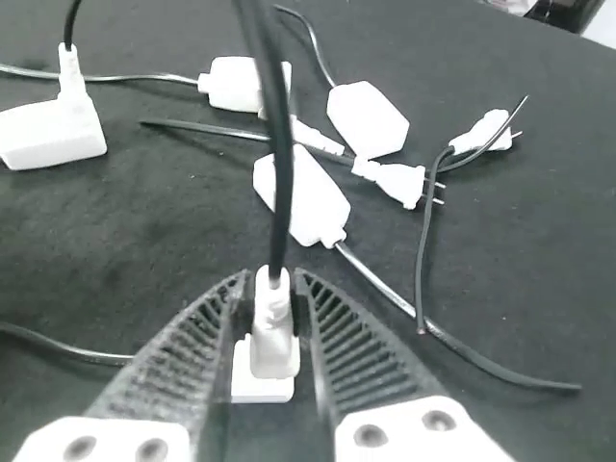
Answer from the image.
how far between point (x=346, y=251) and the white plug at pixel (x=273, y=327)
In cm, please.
9.7
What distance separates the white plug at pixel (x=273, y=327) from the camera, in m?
0.123
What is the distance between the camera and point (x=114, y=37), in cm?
30.8
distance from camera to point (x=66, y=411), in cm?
16.8
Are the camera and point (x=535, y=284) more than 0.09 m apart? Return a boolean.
True
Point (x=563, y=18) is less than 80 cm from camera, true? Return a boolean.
False
